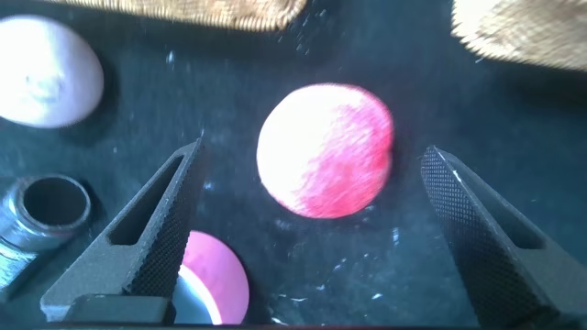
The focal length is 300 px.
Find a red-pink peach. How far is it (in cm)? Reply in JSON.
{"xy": [326, 151], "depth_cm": 12.1}
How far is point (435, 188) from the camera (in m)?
0.119
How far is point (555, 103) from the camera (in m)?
0.158
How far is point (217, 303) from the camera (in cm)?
15.4
